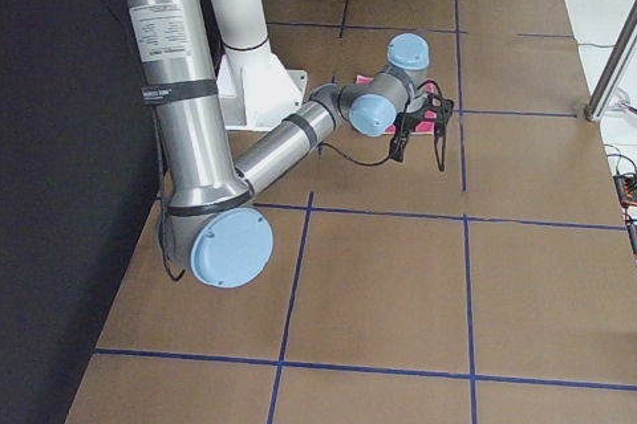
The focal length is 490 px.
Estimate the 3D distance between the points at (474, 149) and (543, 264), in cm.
39.4
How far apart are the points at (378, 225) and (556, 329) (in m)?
0.474
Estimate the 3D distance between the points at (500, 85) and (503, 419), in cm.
101.7
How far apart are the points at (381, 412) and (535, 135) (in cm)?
89.3
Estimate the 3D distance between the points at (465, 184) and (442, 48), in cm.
59.7
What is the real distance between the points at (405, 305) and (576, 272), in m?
0.414
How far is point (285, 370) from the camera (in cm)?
101.6
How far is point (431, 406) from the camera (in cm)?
97.6
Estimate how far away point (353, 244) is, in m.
1.193
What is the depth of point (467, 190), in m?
1.295
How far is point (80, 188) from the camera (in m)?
1.075
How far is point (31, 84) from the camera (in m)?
0.887
